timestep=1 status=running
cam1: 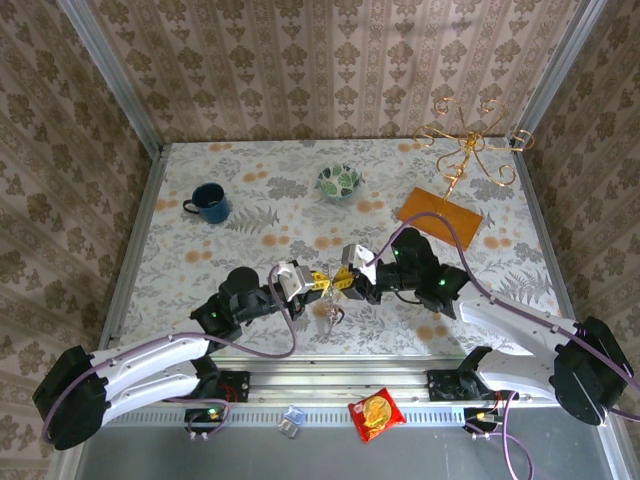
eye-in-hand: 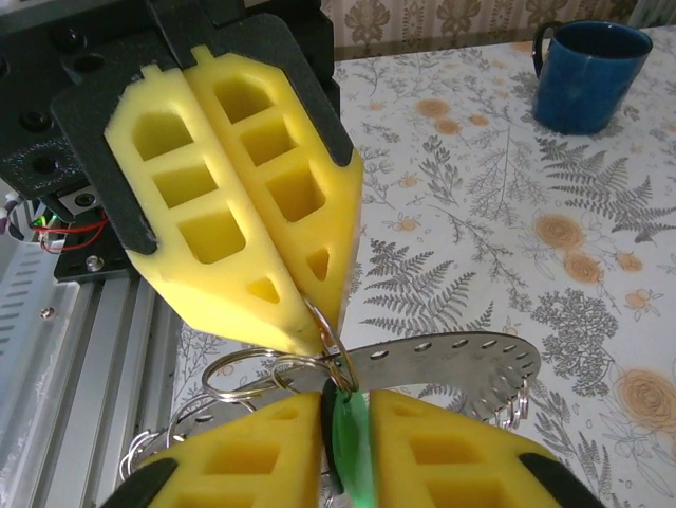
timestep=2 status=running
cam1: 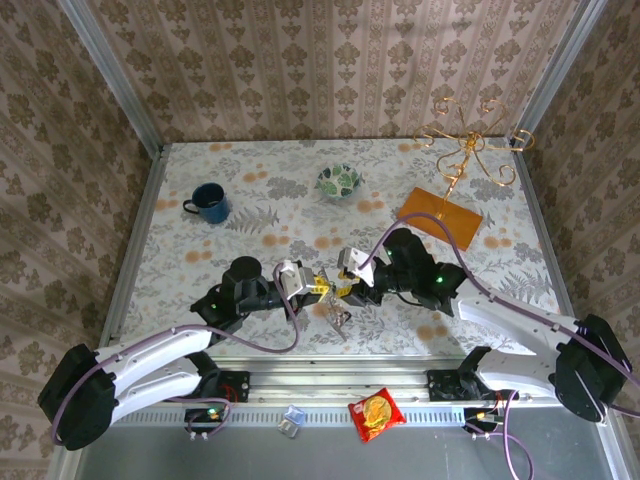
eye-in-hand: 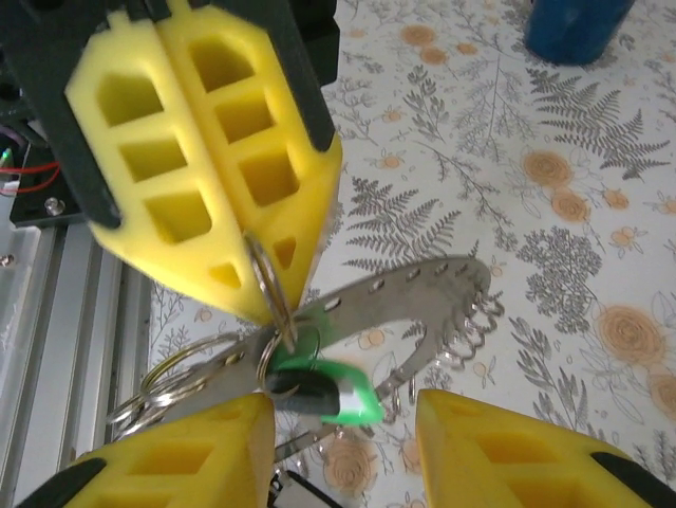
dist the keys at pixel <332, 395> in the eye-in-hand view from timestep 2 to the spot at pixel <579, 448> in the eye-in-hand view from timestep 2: 55 millimetres
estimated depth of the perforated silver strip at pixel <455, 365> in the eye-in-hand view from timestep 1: 128 millimetres
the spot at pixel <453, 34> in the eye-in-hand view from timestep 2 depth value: 450 millimetres
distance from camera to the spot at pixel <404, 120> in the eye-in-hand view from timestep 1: 473 millimetres
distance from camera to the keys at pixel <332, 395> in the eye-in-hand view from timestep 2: 102 millimetres
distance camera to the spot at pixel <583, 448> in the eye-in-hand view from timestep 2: 64 millimetres
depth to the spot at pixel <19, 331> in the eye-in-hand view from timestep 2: 269 millimetres
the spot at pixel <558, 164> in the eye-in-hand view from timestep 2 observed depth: 345 millimetres
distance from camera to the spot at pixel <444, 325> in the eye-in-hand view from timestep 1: 302 millimetres
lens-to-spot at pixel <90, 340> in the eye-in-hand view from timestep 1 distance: 307 millimetres
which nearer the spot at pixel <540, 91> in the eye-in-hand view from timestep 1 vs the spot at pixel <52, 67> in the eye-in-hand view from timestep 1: the spot at pixel <52, 67> in the eye-in-hand view from timestep 1
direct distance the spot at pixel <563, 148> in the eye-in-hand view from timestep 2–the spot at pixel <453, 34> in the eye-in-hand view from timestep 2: 190 millimetres
